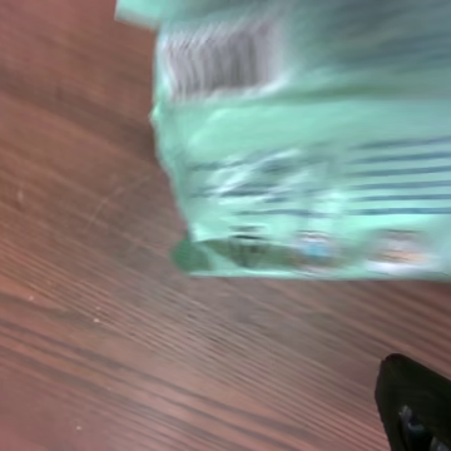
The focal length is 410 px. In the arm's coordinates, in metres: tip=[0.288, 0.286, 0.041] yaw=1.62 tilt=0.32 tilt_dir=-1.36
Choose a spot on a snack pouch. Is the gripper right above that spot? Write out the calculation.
Snack pouch: at (383, 162)
Spot straight below the gripper: (230, 265)
Error right in the image ≈ 0.038 m
Error up in the image ≈ 0.040 m
Image right, in the arm's axes = (cos(yaw), sin(yaw)) = (cos(1.62), sin(1.62)) = (-0.049, 0.999)
Image up, in the arm's axes = (-sin(yaw), cos(yaw)) = (-0.999, -0.049)
Move = error right × image right + error up × image up = 0.038 × (-0.049, 0.999) + 0.040 × (-0.999, -0.049) = (-0.042, 0.036) m
Goal = tip + move = (0.288, 0.286) + (-0.042, 0.036) = (0.246, 0.322) m
Length of the move = √((-0.042)² + 0.036²) = 0.055 m
Lined up (within 0.02 m)? 0.055 ≥ 0.02, so no
